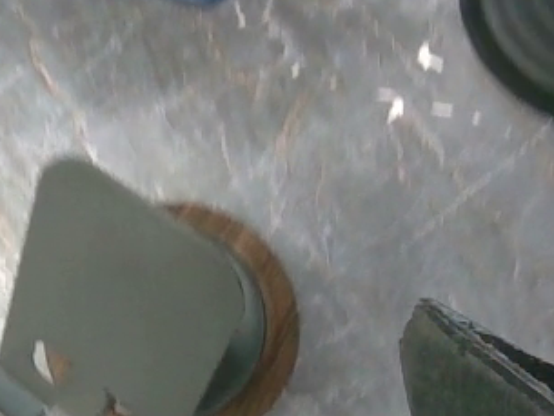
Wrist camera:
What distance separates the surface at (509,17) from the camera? Around 310mm.
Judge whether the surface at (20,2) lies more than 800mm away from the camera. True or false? False.
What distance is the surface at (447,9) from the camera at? Around 327mm.
